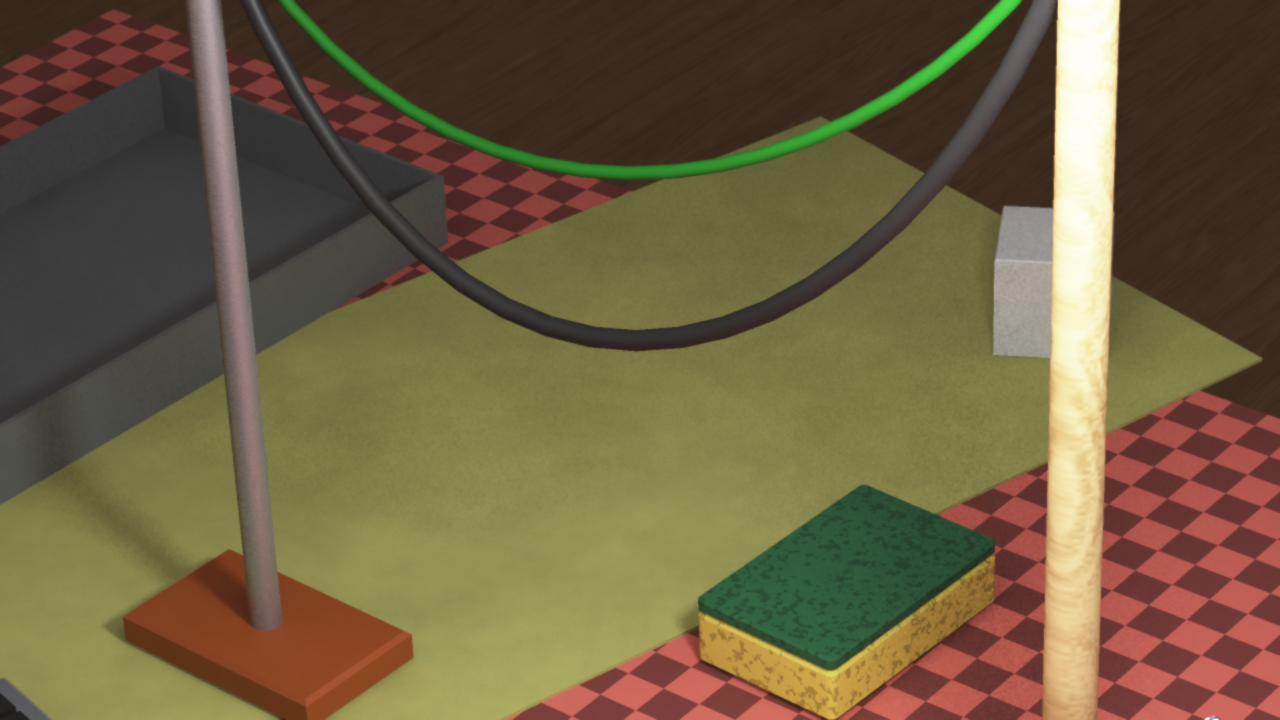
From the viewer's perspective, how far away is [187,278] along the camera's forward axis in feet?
5.871

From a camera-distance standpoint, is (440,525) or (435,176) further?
(435,176)

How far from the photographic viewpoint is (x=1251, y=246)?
3.156m

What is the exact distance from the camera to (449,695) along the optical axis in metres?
1.513

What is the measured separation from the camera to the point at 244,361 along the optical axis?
146.6 cm

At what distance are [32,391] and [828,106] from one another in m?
1.746

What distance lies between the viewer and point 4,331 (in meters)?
1.755

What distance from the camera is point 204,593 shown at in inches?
61.07

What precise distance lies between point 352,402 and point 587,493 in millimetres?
128

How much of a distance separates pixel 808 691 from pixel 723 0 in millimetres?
2131

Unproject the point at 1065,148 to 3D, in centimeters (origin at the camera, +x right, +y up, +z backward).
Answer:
(12.4, 6.2, -115.1)

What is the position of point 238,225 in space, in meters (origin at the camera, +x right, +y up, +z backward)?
(-0.146, 0.049, -1.438)

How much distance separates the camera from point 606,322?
174.9cm

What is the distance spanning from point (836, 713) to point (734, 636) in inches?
1.98

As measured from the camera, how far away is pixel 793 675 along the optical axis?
1491 mm

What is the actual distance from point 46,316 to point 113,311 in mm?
30

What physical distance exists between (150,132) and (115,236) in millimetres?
100

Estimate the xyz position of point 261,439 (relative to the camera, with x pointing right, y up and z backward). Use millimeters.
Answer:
(-142, -30, -1487)

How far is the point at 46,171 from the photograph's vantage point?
6.112 feet

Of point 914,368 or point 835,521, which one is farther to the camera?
point 914,368
